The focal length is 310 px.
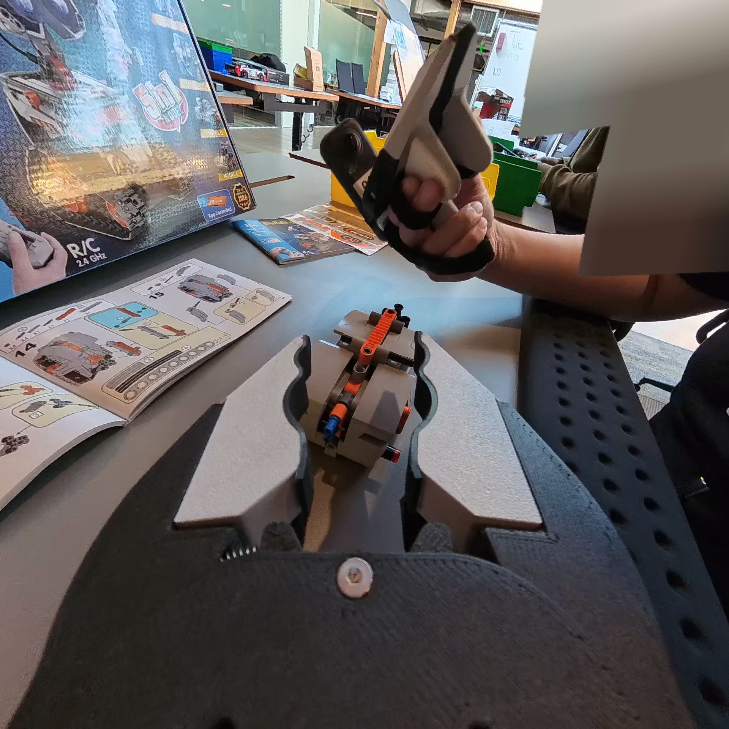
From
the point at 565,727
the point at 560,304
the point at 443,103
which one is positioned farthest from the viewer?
the point at 560,304

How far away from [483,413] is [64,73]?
0.383 meters

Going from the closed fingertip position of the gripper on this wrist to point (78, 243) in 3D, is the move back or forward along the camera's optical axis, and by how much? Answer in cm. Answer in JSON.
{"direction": "forward", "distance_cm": 9.4}

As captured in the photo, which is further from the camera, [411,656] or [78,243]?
[78,243]

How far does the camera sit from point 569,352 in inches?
11.78

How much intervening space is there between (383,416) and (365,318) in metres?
0.084

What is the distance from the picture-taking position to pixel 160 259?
326mm

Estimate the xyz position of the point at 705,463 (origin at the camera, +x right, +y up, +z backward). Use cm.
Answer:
(23.6, -6.8, -21.2)

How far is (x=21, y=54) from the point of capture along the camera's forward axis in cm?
21.3

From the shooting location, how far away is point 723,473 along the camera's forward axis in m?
0.198

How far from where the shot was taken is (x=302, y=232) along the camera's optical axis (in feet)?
1.458

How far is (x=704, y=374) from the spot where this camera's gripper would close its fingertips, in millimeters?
277

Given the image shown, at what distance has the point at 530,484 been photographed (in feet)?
0.225

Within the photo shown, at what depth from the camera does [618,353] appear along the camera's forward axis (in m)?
0.315

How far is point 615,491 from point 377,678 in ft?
0.715

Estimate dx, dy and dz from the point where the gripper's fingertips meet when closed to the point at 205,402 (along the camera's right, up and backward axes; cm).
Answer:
(-10.7, -4.0, -5.4)

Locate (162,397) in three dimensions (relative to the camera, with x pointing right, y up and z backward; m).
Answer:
(-0.135, -0.022, -0.204)

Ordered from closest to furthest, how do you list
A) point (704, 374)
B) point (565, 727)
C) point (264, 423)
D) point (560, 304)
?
point (565, 727) < point (264, 423) < point (704, 374) < point (560, 304)

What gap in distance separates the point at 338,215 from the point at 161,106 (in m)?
0.275

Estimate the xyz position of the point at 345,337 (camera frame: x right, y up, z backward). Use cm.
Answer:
(-1.2, 1.7, -19.2)

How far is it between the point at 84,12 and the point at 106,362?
0.286 metres

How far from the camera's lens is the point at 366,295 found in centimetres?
35.0

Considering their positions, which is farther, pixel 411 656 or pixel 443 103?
pixel 443 103

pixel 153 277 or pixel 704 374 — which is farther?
pixel 153 277

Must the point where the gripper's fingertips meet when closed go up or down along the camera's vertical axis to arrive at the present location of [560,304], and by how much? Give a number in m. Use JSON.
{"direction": "up", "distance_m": 0.057}

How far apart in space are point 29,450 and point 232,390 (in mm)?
101

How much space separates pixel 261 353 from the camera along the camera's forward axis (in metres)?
0.252
